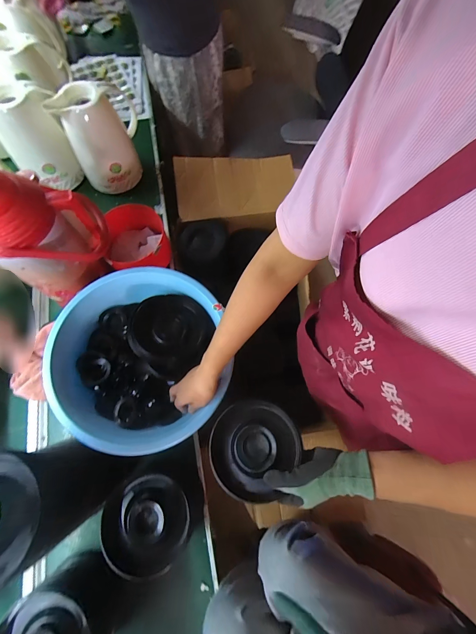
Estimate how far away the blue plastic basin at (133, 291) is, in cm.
59.2
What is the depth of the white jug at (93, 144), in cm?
76.1
